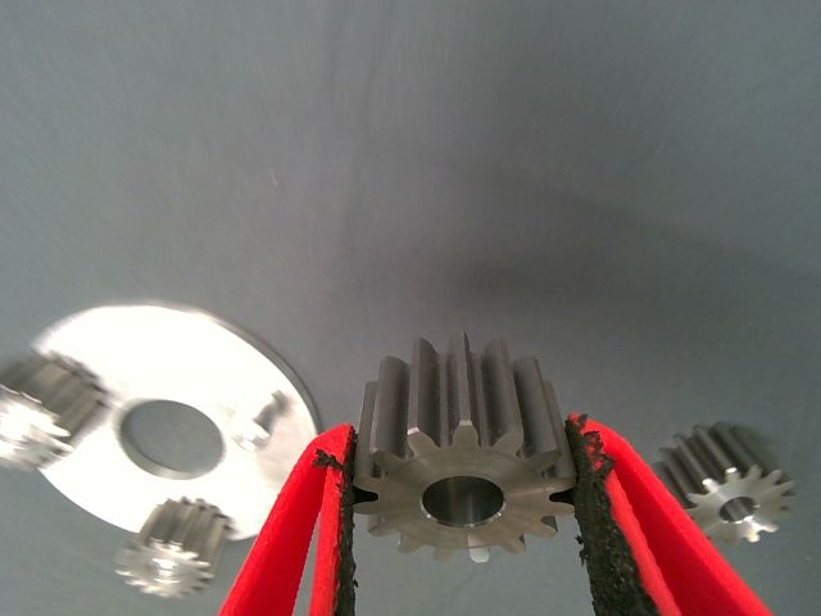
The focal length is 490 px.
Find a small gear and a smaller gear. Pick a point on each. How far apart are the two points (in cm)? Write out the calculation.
Small gear: at (53, 397), depth ~ 19.4 cm
Smaller gear: at (725, 480), depth ~ 23.5 cm
Offset across the image ~ 29.7 cm
Depth offset = 23.5 - 19.4 = 4.1 cm
Straight-line distance = sqrt(offset across the image**2 + depth offset**2) = sqrt(29.7**2 + 4.1**2) = 30.0 cm
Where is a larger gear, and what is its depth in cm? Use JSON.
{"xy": [463, 452], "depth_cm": 8.2}
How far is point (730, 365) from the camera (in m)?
0.230
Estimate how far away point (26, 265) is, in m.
0.194
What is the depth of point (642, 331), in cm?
21.8
